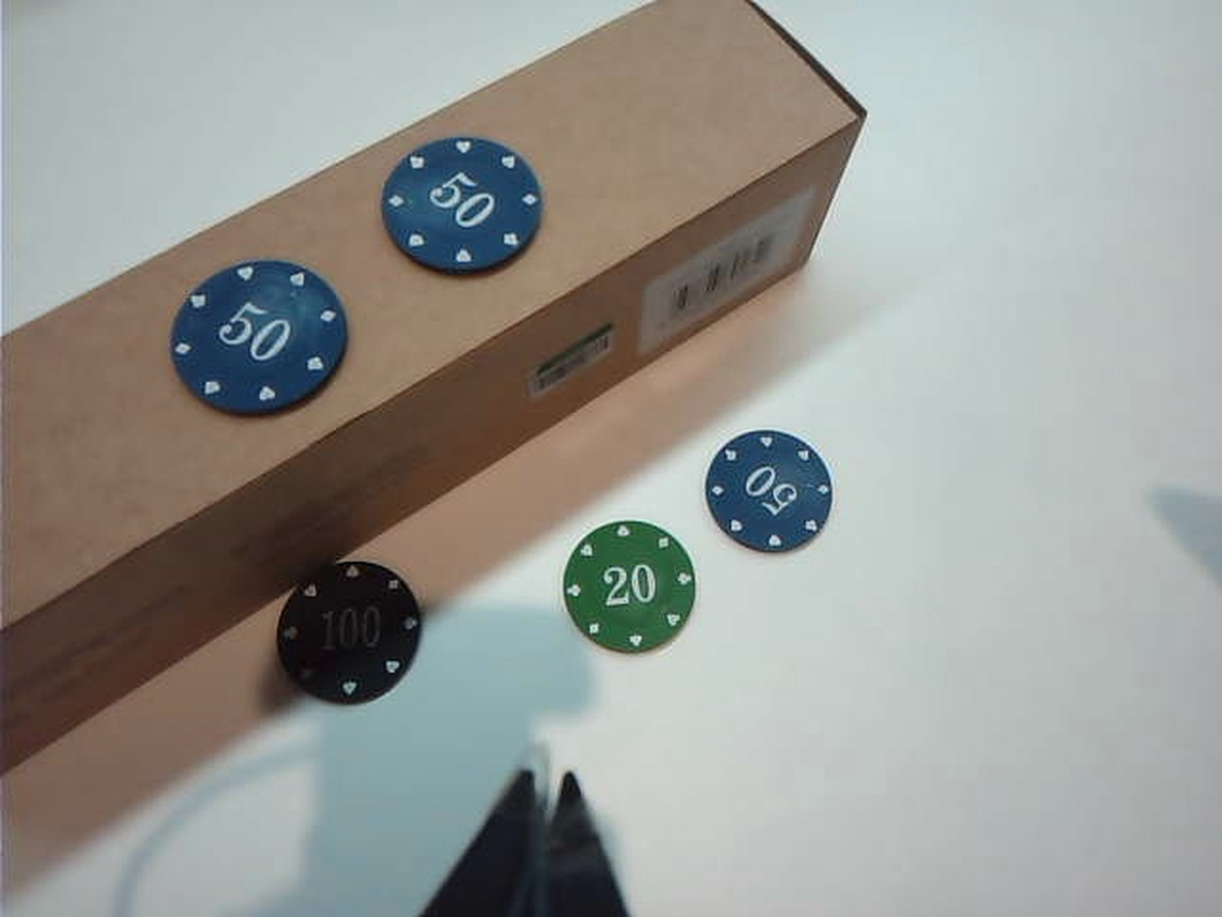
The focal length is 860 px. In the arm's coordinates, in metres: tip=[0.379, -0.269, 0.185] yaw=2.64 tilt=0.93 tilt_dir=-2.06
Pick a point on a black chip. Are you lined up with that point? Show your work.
Black chip: at (350, 621)
Going straight down, the gripper lands at: (591, 832)
Offset right in the image ≈ -0.070 m
Offset up in the image ≈ 0.051 m
Image right, in the arm's axes = (cos(yaw), sin(yaw)) = (cos(2.64), sin(2.64)) = (-0.877, 0.481)
Image up, in the arm's axes = (-sin(yaw), cos(yaw)) = (-0.481, -0.877)
Move = offset right · image right + offset up · image up = -0.070 · (-0.877, 0.481) + 0.051 · (-0.481, -0.877) = (0.037, -0.078) m
Target = tip + move = (0.379, -0.269) + (0.037, -0.078) = (0.416, -0.347) m
Distance to move = √(0.037² + (-0.078)²) = 0.086 m
Lined up (within 0.02 m)? 0.086 ≥ 0.02, so no
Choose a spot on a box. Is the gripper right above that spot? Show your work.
Box: at (684, 138)
Going straight down, the gripper lands at: (591, 832)
Offset right in the image ≈ 0.020 m
Offset up in the image ≈ 0.166 m
Image right, in the arm's axes = (cos(yaw), sin(yaw)) = (cos(2.64), sin(2.64)) = (-0.877, 0.481)
Image up, in the arm's axes = (-sin(yaw), cos(yaw)) = (-0.481, -0.877)
Move = offset right · image right + offset up · image up = 0.020 · (-0.877, 0.481) + 0.166 · (-0.481, -0.877) = (-0.097, -0.136) m
Target = tip + move = (0.379, -0.269) + (-0.097, -0.136) = (0.282, -0.405) m
Distance to move = √((-0.097)² + (-0.136)²) = 0.167 m
Lined up (within 0.02 m)? 0.167 ≥ 0.02, so no
